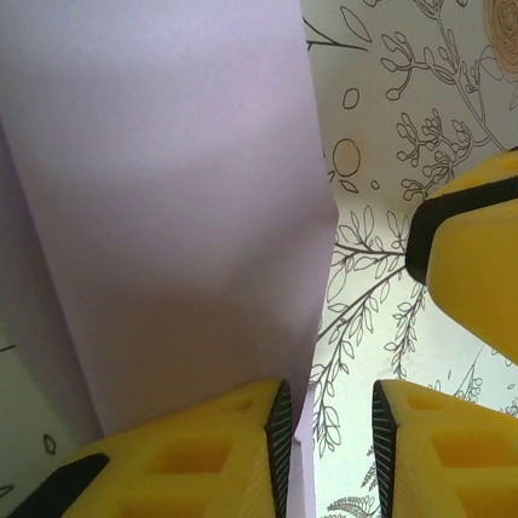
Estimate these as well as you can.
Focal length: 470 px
<question>How far apart are the fingertips and the paper located at (147, 67)?</question>
<answer>0.070 metres</answer>
